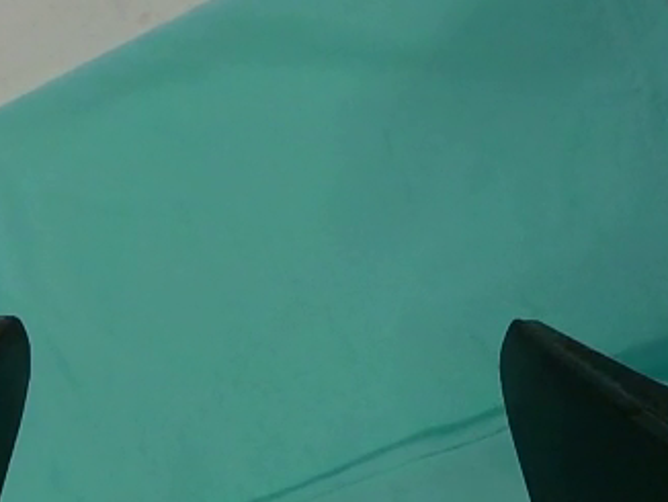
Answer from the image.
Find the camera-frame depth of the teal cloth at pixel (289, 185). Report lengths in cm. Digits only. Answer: 30.4
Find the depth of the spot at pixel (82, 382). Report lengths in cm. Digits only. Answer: 34.8
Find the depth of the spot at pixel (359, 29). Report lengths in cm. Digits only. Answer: 29.1
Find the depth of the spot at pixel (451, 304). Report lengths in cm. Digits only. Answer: 27.7
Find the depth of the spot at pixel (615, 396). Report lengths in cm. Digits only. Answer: 10.4
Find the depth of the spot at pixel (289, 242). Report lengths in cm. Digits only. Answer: 30.4
